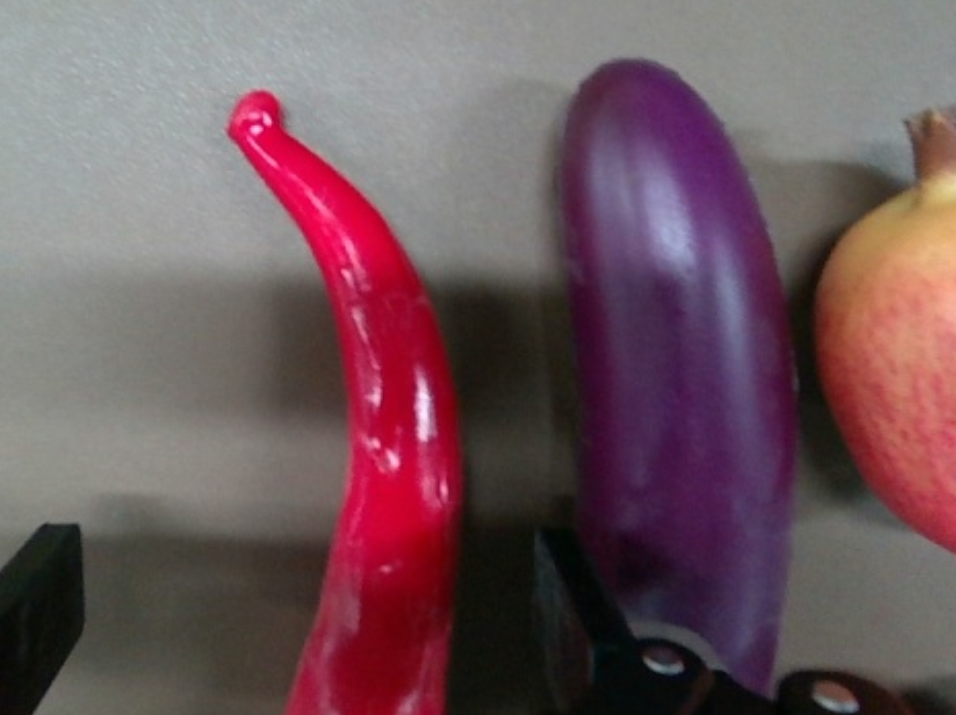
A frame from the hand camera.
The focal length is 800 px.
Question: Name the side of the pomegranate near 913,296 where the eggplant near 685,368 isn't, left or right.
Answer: right

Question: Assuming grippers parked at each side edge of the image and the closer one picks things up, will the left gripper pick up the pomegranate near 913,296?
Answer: no

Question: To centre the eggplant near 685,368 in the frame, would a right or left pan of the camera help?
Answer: right

